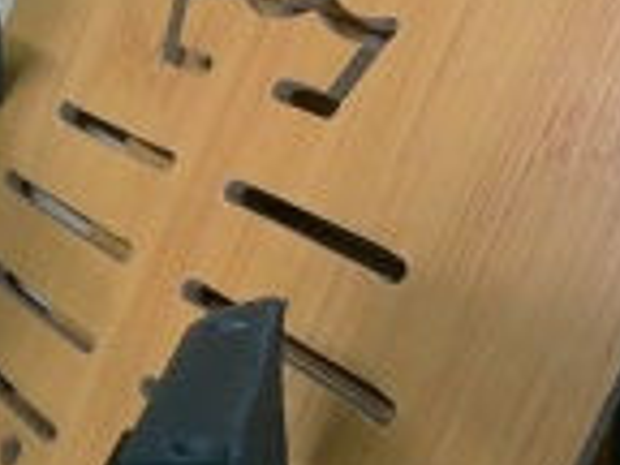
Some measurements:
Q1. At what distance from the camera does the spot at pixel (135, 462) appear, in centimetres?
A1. 6.7 centimetres.

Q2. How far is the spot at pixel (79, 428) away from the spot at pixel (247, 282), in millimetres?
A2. Estimated: 37 millimetres.

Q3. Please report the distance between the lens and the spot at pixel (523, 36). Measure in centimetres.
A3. Depth: 9.7 centimetres.

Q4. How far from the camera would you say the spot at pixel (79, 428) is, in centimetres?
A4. Depth: 13.4 centimetres.

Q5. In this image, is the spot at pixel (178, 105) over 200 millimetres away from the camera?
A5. no

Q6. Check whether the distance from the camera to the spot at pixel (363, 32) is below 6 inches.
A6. yes

